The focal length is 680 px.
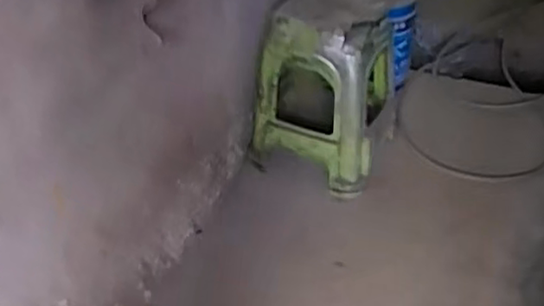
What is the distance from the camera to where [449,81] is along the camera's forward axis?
91.25 inches

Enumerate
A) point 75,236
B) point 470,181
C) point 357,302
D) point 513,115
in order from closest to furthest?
point 75,236
point 357,302
point 470,181
point 513,115

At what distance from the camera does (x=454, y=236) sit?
180.7cm

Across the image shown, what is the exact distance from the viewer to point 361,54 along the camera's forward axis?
1.706 meters

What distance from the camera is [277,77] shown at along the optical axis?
6.066ft

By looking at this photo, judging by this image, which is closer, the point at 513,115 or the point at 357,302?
the point at 357,302

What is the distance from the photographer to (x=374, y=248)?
177.9 centimetres

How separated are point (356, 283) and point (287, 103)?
59.8 centimetres

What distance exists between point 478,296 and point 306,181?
1.793 feet

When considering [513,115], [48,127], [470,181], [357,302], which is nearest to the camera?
[48,127]

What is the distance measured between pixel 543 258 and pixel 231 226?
865 mm

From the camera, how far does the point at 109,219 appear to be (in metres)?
1.423

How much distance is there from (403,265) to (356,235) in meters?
0.146

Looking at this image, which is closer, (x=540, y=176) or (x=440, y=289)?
(x=440, y=289)

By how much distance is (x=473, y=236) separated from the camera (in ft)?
5.928

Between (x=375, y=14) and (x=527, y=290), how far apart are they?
0.793 meters

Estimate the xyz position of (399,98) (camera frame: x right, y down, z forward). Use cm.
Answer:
(41.2, -17.8, 221.3)

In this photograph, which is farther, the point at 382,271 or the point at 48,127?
the point at 382,271

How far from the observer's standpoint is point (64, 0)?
1137mm

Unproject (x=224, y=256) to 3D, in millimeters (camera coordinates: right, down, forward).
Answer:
(-125, 271, 1783)

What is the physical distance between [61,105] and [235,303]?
0.681 metres

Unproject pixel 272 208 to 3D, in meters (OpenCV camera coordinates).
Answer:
(0.000, 0.162, 1.972)

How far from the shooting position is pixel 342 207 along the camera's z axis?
1.878 metres
